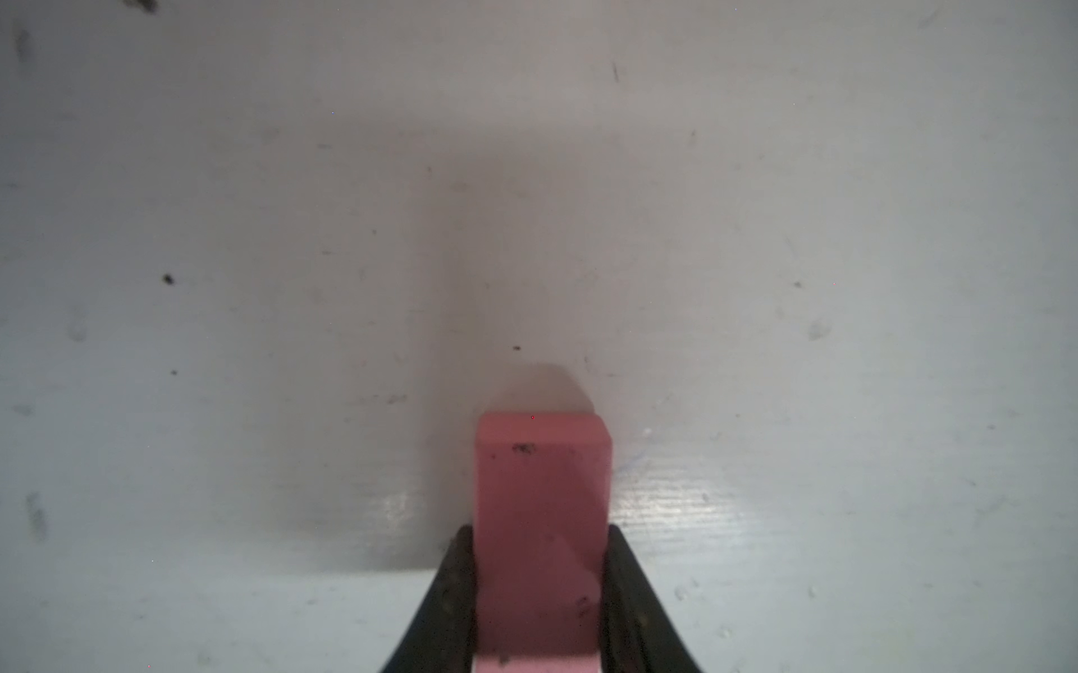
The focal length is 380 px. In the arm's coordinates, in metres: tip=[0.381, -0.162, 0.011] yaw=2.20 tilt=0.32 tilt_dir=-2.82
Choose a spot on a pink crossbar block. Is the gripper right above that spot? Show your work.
Pink crossbar block: pixel (544, 454)
Spot straight below the gripper: (536, 542)
Gap right in the image ≈ 0.000 m
Gap up in the image ≈ 0.029 m
Image right, in the arm's axes = (cos(yaw), sin(yaw)) = (cos(2.20), sin(2.20)) = (-0.589, 0.808)
Image up, in the arm's axes = (-sin(yaw), cos(yaw)) = (-0.808, -0.589)
Move = gap right × image right + gap up × image up = 0.000 × (-0.589, 0.808) + 0.029 × (-0.808, -0.589) = (-0.023, -0.017) m
New position = tip + move = (0.381, -0.162) + (-0.023, -0.017) = (0.358, -0.179) m
Length of the move = √((-0.023)² + (-0.017)²) = 0.029 m
Lined up (within 0.02 m)? 0.029 ≥ 0.02, so no
